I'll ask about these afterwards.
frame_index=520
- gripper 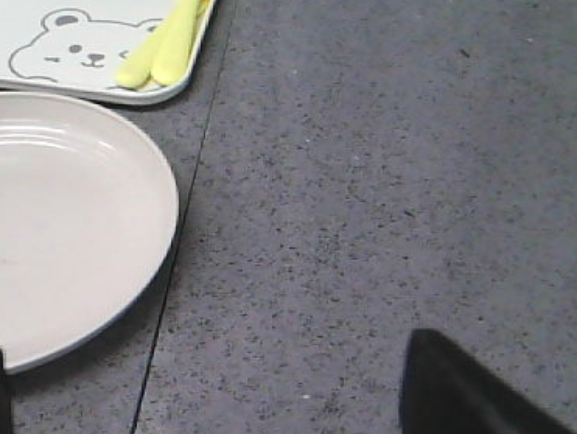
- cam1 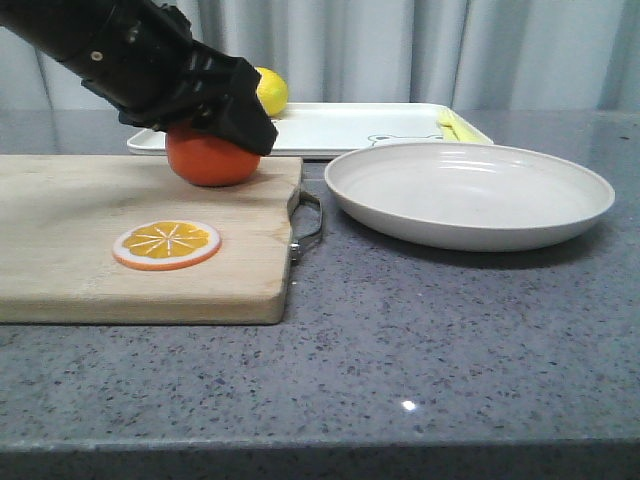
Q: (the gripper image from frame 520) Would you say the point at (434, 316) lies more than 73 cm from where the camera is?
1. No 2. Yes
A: 1.
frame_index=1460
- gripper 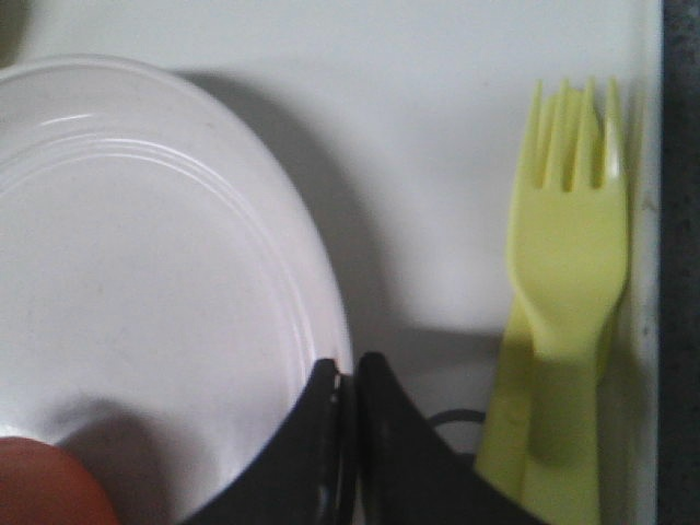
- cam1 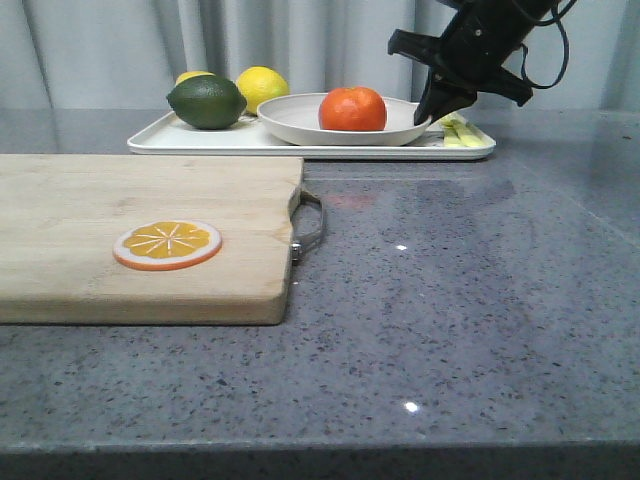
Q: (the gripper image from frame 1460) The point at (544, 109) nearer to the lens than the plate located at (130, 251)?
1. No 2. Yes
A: 2.
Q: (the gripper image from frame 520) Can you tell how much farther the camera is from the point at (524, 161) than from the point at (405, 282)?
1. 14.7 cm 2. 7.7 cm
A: 2.
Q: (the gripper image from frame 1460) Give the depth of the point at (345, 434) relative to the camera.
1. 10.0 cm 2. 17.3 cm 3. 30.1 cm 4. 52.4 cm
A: 1.
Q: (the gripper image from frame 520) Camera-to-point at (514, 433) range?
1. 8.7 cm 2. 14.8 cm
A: 1.
